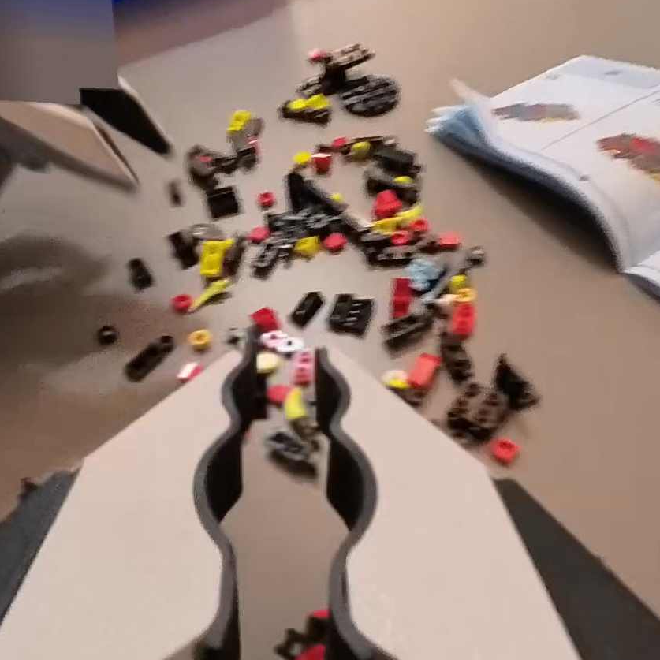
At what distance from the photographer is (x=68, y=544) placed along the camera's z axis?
0.253 feet

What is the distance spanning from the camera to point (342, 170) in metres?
0.330

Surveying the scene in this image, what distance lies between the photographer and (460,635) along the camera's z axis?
0.068m

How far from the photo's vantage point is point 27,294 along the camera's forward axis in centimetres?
28.7

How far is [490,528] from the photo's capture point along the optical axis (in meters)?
0.084

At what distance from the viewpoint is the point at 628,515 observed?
0.205 metres

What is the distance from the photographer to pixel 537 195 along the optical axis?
307mm
